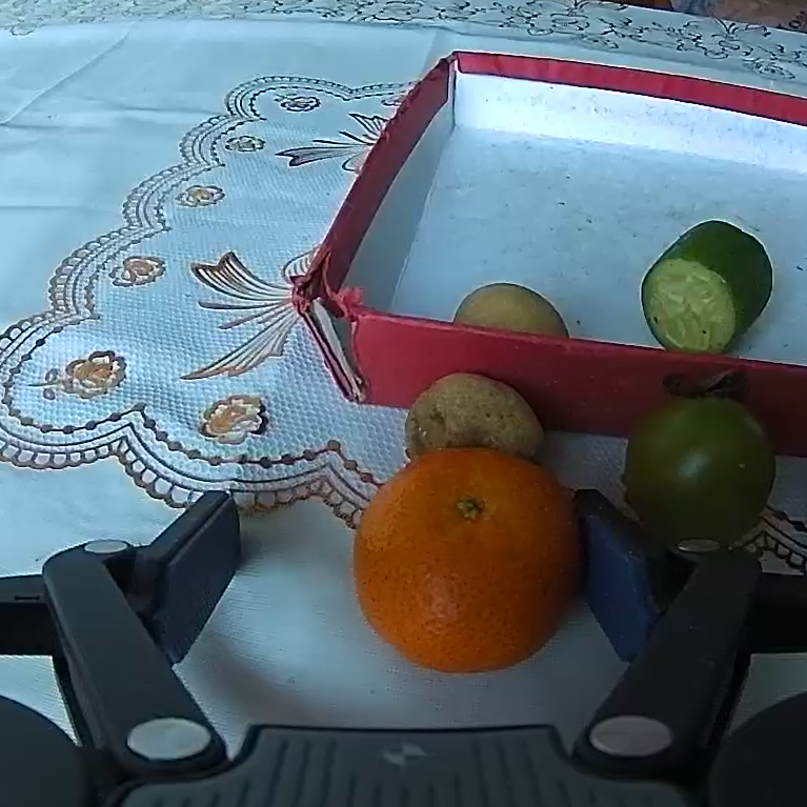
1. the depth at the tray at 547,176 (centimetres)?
31 cm.
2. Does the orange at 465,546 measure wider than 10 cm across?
No.
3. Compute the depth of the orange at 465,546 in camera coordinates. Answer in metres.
0.13 m.
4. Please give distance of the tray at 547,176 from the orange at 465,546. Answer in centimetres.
21 cm.
